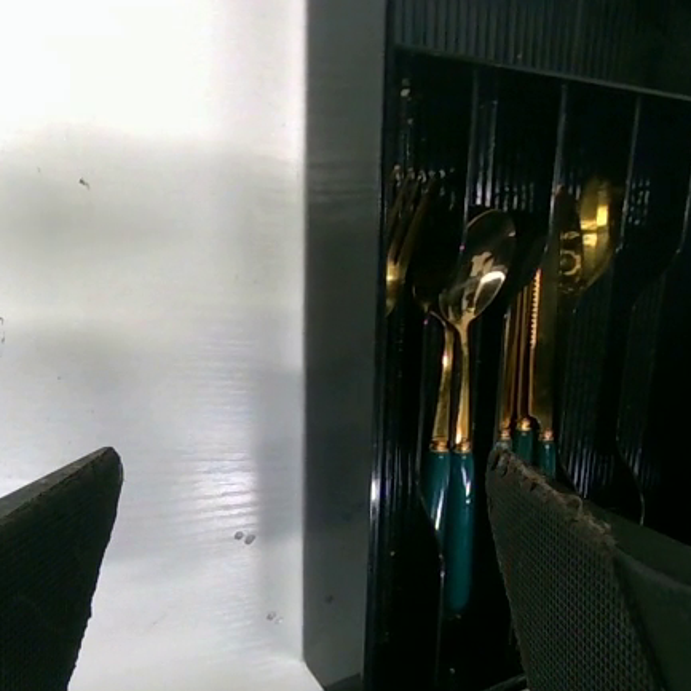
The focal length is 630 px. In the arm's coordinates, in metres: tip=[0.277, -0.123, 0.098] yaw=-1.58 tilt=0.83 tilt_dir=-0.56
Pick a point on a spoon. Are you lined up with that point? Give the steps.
Spoon: at (490, 243)
Going straight down, the gripper lands at: (188, 391)
Gap right in the picture ≈ 0.108 m
Gap up in the picture ≈ 0.052 m
Picture right, in the arm's axes = (cos(yaw), sin(yaw)) = (cos(-1.58), sin(-1.58)) = (-0.009, -1.000)
Picture up, in the arm's axes = (-sin(yaw), cos(yaw)) = (1.000, -0.009)
Move = gap right × picture right + gap up × picture up = 0.108 × (-0.009, -1.000) + 0.052 × (1.000, -0.009) = (0.051, -0.108) m
Goal = tip + move = (0.277, -0.123) + (0.051, -0.108) = (0.328, -0.231) m
Distance to move = √(0.051² + (-0.108)²) = 0.119 m
Lined up (within 0.02 m)? 0.119 ≥ 0.02, so no
